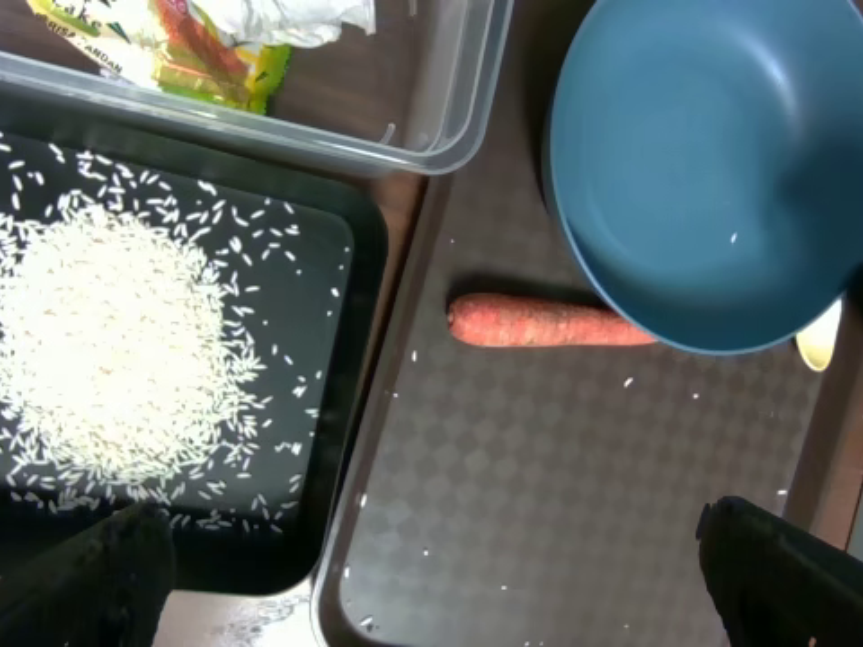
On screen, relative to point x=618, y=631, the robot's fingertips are higher.
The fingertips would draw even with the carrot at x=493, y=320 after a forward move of 0.188 metres.
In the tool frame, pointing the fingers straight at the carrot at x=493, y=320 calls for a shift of 0.030 metres to the right and 0.052 metres down.
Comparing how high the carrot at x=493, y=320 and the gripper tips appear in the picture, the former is higher.
